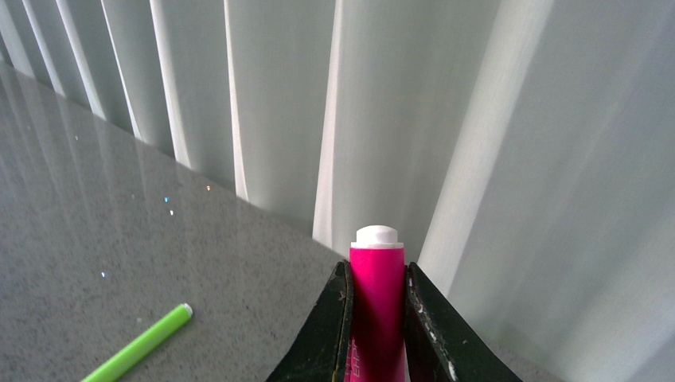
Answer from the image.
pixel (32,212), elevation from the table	0.0 inches
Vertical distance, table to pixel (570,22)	12.5 inches
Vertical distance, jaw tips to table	9.8 inches
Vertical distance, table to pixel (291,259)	0.0 inches
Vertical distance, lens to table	12.6 inches
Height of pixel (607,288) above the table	3.5 inches
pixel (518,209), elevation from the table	5.8 inches
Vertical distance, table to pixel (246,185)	1.4 inches
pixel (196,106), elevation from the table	5.6 inches
